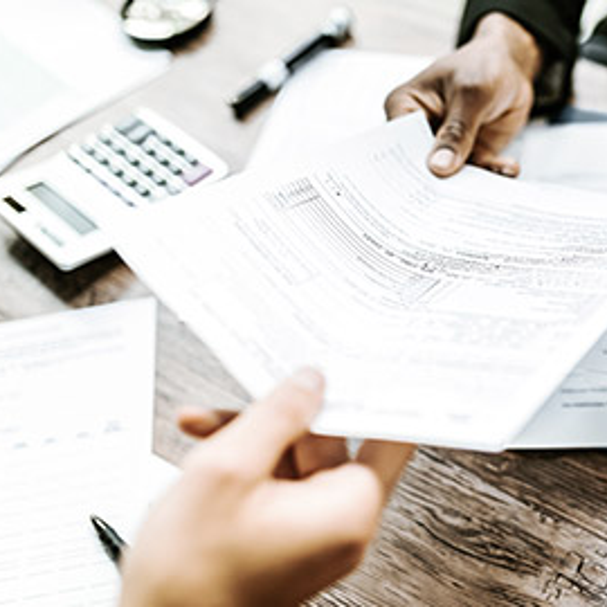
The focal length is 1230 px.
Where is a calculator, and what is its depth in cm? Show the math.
Position in the image: (100, 185)
Edges: (10, 223), (201, 145)
Apparent span = √((201 − 10)² + (223 − 145)²) = 206 px
True span ≈ 13.3 cm
Depth = focal length × true span / apparent span = 1230 × 13.3 / 206 = 79.4 cm
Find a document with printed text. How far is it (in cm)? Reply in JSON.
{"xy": [403, 282], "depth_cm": 63.5}
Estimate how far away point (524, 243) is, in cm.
66.5
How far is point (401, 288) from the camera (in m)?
0.63
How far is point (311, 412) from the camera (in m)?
0.55
